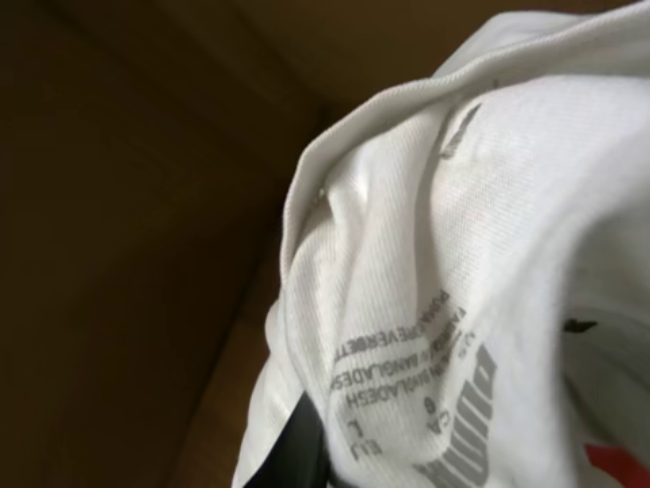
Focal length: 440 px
I'd like to know which is nearer the camera: the surface at (436, 19) or the surface at (297, 453). Answer: the surface at (297, 453)
distance camera the surface at (317, 468)
(in meters) Answer: 0.063 metres
What distance separates the surface at (0, 141) from the camera? (in meters) Answer: 0.342 metres
